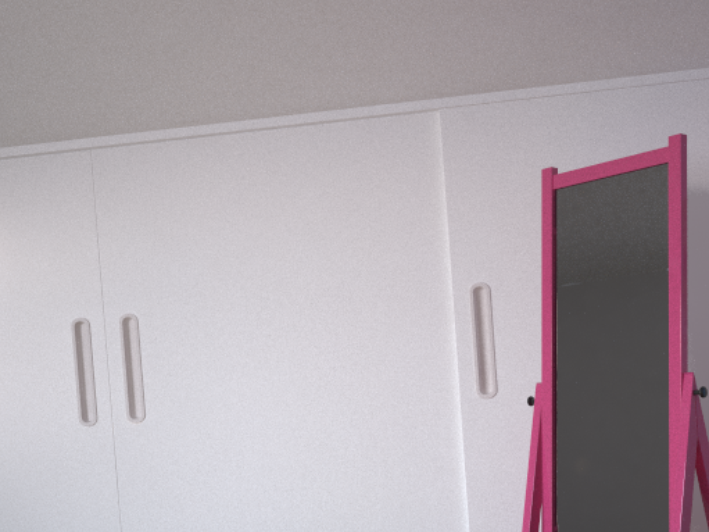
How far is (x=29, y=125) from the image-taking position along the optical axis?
3920 mm

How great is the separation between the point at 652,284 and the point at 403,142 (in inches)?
40.1

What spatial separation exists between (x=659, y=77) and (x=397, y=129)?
0.79 m

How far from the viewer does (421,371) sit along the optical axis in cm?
375

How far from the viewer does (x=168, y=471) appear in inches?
153

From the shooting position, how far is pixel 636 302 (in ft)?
10.4

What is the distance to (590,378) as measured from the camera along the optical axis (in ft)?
10.7

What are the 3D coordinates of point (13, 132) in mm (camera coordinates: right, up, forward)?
(-1059, 406, 3966)

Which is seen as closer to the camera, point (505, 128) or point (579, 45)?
point (579, 45)

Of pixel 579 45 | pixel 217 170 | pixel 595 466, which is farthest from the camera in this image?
pixel 217 170

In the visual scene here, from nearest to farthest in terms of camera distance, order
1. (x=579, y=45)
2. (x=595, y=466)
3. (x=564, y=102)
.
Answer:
(x=595, y=466), (x=579, y=45), (x=564, y=102)

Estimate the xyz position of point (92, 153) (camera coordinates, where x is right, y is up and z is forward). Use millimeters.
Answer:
(-832, 350, 4037)

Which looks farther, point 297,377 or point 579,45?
point 297,377

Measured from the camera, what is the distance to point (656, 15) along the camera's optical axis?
10.9 ft

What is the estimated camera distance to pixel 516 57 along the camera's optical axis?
3543 mm

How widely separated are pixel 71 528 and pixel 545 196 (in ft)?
6.09

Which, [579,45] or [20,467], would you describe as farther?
[20,467]

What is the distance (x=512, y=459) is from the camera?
12.0 feet

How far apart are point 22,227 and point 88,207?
0.23 metres

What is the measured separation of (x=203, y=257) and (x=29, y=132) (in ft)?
2.16

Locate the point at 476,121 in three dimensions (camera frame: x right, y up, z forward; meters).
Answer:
(0.37, 0.43, 3.76)

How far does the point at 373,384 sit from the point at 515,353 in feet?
1.47

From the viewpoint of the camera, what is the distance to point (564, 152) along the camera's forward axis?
369cm
